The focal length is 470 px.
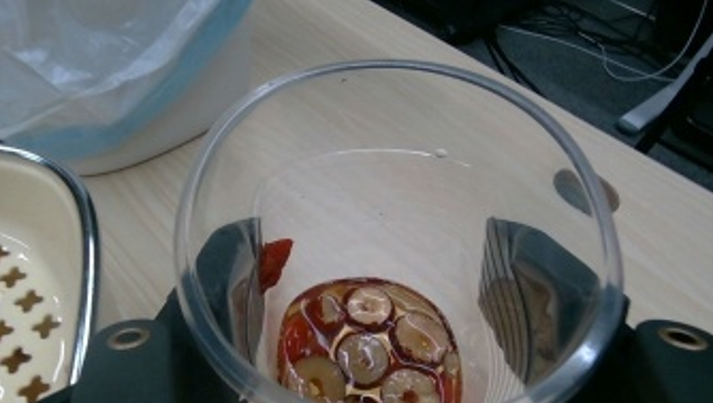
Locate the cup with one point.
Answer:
(413,197)

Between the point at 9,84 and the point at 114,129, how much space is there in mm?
53

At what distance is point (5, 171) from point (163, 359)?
0.371ft

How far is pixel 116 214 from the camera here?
11.13 inches

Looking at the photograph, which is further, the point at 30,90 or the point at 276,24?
the point at 276,24

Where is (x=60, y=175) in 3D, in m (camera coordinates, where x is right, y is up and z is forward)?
(-0.088, 0.008, 0.134)

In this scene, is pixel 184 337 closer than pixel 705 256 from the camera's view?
Yes

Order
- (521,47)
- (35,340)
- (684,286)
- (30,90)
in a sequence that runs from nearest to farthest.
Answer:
(35,340) < (30,90) < (684,286) < (521,47)

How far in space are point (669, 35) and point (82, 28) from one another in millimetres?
2200

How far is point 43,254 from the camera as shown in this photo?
0.462ft

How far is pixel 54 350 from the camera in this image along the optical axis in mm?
124

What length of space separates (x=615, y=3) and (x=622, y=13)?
0.054 metres

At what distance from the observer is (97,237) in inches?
5.03

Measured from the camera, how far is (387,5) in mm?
1985

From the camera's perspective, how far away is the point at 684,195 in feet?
1.240

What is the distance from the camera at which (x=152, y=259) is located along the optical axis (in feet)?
0.869

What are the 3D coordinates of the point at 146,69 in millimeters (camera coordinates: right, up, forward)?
(-111, 70, 242)

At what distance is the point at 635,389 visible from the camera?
0.067 m
